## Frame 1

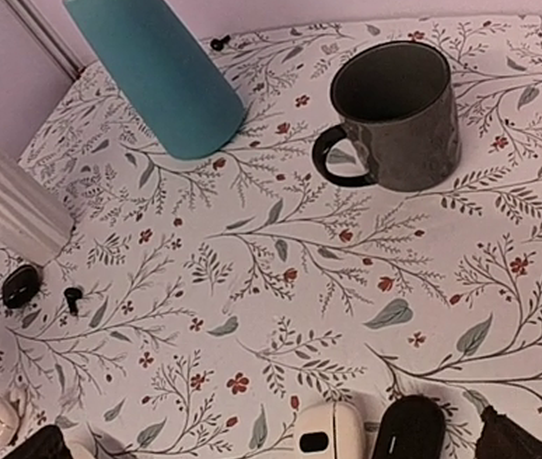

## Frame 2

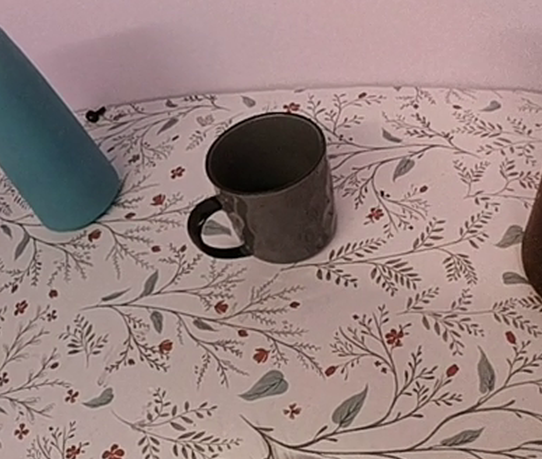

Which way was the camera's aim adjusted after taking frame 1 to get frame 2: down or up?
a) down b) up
b) up
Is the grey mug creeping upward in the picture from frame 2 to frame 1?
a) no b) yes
b) yes
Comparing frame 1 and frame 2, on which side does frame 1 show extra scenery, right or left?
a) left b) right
a) left
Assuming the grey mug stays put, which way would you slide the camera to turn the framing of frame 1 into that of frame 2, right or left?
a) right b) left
a) right
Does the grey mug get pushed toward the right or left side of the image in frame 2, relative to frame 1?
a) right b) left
b) left
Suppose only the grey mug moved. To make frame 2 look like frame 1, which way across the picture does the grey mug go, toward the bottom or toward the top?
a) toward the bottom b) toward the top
b) toward the top
